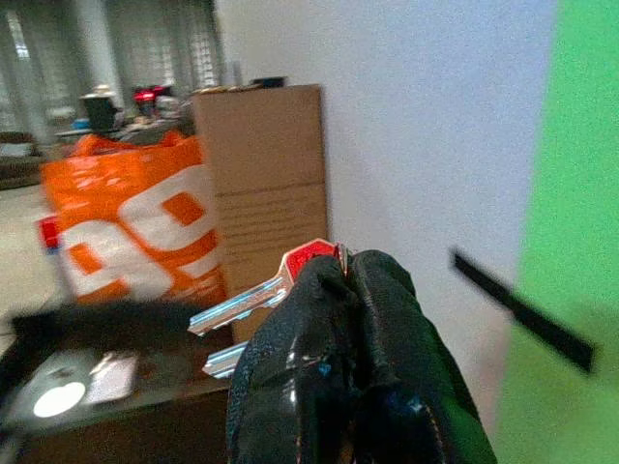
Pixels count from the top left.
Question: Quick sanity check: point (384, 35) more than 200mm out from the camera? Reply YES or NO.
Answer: YES

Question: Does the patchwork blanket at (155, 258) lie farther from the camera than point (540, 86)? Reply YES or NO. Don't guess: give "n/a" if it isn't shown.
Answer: n/a

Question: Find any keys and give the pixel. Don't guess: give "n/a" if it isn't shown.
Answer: (276, 291)

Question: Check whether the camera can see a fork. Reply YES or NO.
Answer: NO

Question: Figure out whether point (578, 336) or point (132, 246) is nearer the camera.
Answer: Point (578, 336) is closer.

